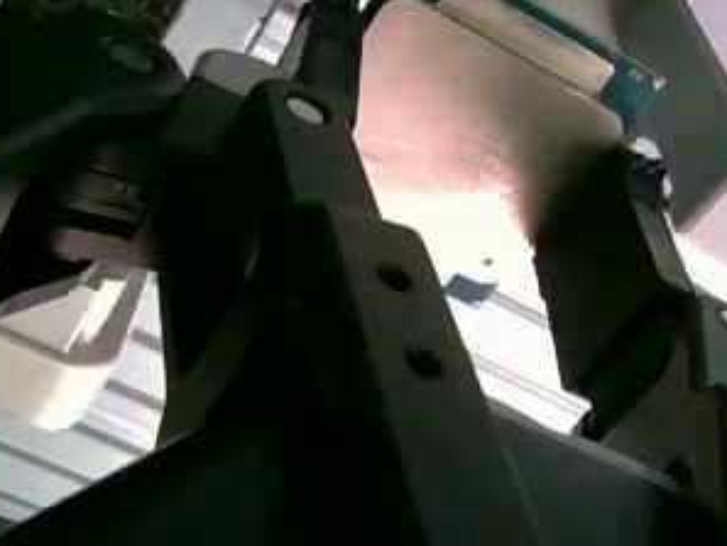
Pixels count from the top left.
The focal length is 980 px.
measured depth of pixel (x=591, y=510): 8.3 cm
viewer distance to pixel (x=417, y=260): 9.1 cm
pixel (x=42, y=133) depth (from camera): 9.1 cm
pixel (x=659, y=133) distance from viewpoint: 31.3 cm
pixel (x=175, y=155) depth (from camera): 10.4 cm
